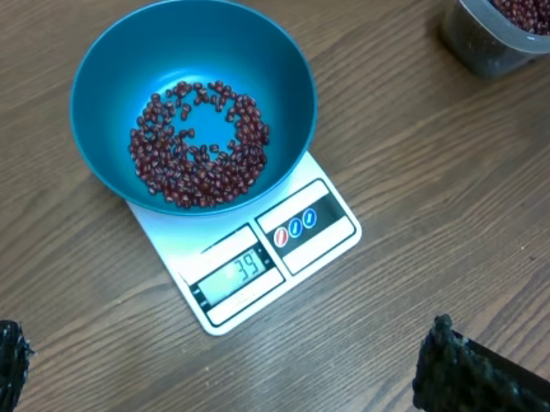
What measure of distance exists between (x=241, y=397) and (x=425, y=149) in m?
0.271

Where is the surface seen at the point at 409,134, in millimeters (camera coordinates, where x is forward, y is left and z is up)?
(403, -124, 68)

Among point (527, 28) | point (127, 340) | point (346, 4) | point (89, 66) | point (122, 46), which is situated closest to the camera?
point (89, 66)

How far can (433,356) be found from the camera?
95 mm

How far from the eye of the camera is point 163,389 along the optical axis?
1.017 feet

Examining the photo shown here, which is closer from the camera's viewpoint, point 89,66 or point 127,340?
point 89,66

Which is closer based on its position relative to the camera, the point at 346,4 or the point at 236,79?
the point at 236,79

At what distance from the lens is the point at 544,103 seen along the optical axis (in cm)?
43.0

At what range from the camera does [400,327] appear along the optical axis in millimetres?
347

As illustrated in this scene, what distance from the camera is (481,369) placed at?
79 millimetres

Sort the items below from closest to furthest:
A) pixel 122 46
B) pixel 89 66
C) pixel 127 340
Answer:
1. pixel 89 66
2. pixel 122 46
3. pixel 127 340

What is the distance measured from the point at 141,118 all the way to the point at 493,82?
34.4cm

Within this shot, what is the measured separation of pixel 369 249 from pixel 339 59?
0.194 meters

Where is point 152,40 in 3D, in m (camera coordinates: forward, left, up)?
(0.308, 0.095, 0.129)

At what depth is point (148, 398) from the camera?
30.7 cm

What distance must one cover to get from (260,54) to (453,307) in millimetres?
259

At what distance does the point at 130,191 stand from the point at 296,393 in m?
0.198

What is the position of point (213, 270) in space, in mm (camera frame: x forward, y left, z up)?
(323, 49, -50)

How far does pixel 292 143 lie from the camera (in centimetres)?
31.3

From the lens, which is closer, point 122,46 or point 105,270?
point 122,46

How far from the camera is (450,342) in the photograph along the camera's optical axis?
0.291ft

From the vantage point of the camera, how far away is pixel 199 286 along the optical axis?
0.318 metres

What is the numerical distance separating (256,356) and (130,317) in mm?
105
